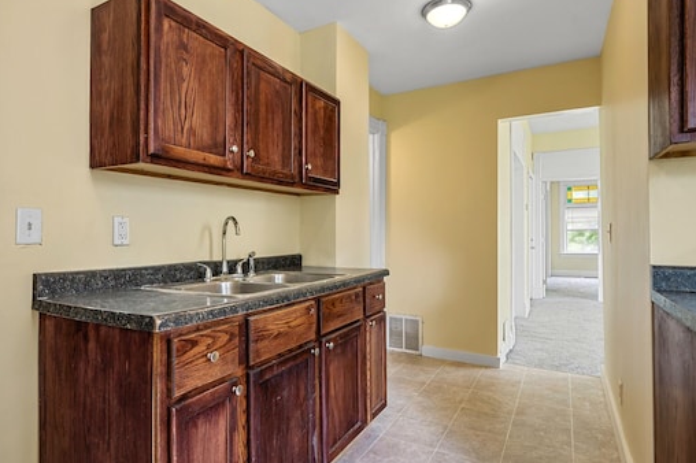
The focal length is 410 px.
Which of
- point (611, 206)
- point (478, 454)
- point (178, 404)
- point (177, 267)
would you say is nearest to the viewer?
point (178, 404)

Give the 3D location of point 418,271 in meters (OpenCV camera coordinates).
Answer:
(0.67, 0.39, 4.01)

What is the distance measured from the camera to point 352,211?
296 cm

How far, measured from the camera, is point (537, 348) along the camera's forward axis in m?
4.23

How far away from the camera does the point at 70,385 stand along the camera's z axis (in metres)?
1.29

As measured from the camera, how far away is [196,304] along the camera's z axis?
1285mm

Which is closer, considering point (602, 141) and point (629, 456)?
point (629, 456)

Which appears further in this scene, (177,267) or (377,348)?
(377,348)

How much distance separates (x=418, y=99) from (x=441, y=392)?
8.67 ft

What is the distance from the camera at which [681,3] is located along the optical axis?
129 cm

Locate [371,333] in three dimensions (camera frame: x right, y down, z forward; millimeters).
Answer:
(134, 593, 2400)

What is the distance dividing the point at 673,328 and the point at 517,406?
5.81 ft

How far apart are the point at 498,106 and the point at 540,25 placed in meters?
0.87

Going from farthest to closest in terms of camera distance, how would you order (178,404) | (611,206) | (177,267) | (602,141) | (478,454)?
1. (602,141)
2. (611,206)
3. (478,454)
4. (177,267)
5. (178,404)

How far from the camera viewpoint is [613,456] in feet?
7.32

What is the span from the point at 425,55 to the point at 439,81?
0.59 meters

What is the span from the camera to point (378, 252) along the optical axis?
4.11m

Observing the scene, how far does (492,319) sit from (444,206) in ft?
3.59

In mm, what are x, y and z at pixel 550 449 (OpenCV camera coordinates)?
(1087, 1182, 2291)

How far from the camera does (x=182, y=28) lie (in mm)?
1571

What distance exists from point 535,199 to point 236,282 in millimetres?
6248

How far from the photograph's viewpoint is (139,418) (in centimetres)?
113

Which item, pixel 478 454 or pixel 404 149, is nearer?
pixel 478 454
